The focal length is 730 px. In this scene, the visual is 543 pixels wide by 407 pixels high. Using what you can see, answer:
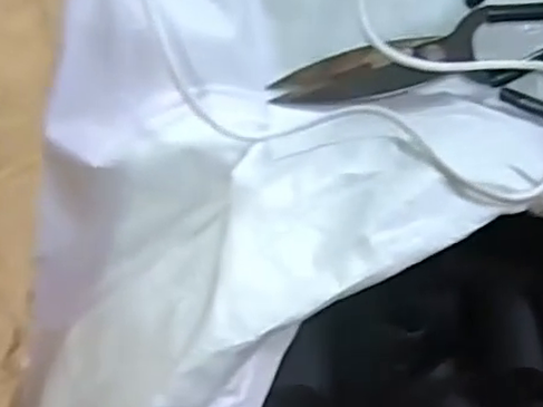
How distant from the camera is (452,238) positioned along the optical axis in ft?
0.92

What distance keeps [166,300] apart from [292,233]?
0.06m

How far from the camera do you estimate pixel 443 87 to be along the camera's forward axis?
0.39 m

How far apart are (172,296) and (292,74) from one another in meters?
0.14

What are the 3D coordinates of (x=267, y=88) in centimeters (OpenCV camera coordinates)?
(-0.1, -5.9, 39.7)

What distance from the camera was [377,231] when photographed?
28.4 centimetres

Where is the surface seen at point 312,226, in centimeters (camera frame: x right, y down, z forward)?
(1.7, 1.0, 29.3)

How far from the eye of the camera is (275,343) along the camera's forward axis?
0.32m

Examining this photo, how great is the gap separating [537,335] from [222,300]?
15.9 cm

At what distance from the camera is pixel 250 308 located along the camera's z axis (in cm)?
27.8

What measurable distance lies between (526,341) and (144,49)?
225mm

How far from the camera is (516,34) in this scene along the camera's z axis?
382 mm

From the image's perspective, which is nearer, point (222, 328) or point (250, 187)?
point (222, 328)

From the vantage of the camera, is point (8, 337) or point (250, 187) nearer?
point (8, 337)

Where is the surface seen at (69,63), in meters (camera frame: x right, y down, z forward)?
(-0.085, -0.059, 0.343)

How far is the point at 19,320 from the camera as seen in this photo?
0.919ft

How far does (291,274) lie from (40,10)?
120 mm

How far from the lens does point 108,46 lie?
351 mm

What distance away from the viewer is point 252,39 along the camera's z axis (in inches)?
15.34

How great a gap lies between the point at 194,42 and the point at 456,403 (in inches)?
8.47
